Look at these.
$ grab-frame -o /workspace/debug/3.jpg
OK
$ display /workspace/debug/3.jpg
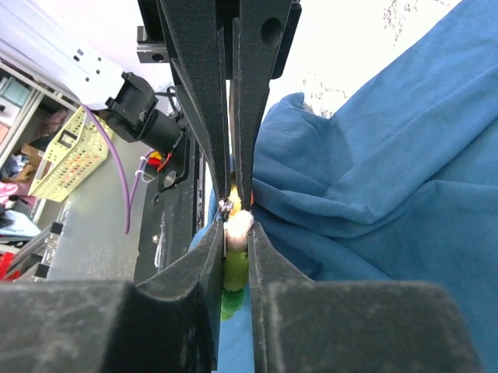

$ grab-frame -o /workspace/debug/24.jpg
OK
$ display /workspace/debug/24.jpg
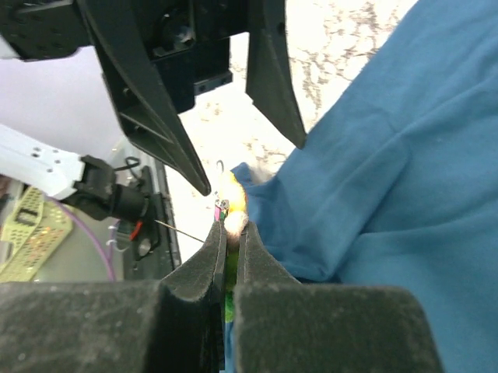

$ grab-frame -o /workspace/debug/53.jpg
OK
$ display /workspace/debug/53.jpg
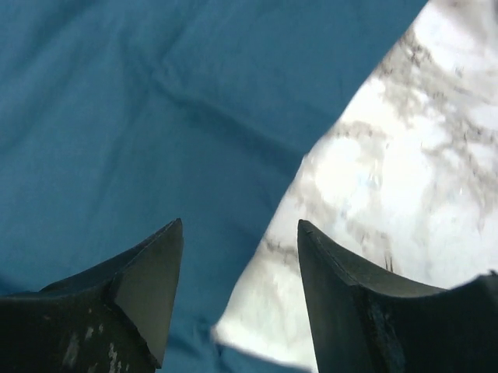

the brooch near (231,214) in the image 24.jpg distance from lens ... 13 cm
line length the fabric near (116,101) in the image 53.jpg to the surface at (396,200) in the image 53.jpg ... 20 cm
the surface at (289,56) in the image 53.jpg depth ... 20 cm
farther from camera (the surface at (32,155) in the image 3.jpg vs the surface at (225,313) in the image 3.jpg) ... the surface at (32,155) in the image 3.jpg
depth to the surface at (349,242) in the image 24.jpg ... 28 cm
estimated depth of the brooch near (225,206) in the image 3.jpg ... 13 cm
